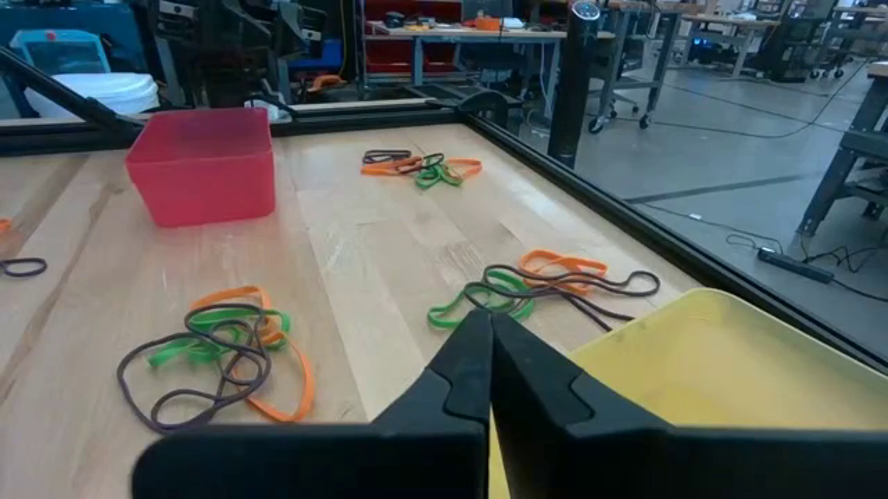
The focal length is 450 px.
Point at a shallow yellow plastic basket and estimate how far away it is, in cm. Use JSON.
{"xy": [704, 361], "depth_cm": 27.3}
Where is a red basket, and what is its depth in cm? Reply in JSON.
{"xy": [211, 136], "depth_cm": 55.3}
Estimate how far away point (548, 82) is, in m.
4.35
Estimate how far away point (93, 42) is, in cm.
263.6
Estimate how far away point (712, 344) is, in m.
0.27
